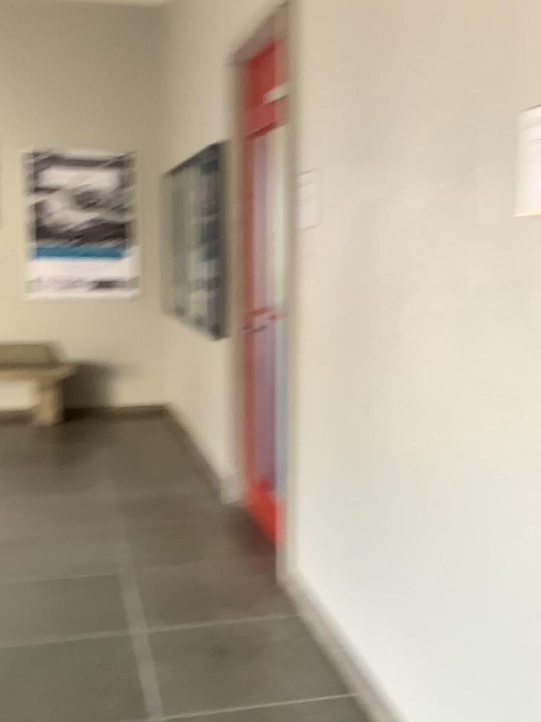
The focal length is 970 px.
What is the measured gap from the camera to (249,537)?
4651 millimetres

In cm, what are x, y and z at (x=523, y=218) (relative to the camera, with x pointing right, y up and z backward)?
(53, 30, -201)

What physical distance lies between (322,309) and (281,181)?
38.9 inches

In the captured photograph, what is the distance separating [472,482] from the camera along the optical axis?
2306 mm

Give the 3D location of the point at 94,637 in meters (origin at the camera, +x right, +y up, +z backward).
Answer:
(-0.63, -1.00, -3.51)

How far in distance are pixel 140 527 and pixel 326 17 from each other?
2570mm

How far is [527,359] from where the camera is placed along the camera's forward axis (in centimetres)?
200

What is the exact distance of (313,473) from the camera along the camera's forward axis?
12.3 feet

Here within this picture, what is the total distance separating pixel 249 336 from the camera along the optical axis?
4.93m

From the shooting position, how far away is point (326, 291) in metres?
3.52

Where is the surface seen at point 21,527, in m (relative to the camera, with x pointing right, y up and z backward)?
(-1.21, -0.81, -4.76)

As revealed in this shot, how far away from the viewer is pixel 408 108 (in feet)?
8.76

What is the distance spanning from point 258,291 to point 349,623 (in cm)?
203

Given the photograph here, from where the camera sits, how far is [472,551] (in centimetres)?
231

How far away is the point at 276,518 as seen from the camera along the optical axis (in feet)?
14.9
